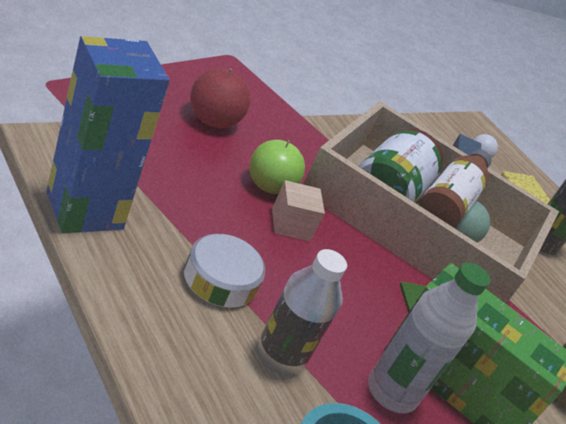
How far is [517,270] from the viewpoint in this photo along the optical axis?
0.958 meters

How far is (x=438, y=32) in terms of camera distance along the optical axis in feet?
11.299

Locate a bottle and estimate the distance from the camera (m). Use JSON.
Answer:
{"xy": [302, 314], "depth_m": 0.751}

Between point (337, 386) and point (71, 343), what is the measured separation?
2.821 feet

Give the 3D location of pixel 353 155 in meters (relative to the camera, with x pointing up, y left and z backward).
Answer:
(0.084, -0.104, -1.167)

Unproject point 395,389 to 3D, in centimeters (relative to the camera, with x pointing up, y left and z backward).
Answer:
(-18.1, -11.5, -80.1)

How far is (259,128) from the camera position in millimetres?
1136

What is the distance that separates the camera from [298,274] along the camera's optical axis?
76.0cm

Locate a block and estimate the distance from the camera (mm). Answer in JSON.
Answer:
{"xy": [298, 210], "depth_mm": 949}

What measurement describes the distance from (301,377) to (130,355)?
0.578 feet

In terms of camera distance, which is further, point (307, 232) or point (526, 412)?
point (307, 232)

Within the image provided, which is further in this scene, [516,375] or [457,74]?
[457,74]

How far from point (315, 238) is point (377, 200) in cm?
9.4

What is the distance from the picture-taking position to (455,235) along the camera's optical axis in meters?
0.970

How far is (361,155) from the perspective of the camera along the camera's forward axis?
46.19 inches

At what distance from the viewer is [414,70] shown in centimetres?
305.9

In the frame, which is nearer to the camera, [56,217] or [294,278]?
[294,278]

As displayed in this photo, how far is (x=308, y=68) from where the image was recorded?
9.040 feet

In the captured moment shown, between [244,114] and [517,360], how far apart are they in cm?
49.8
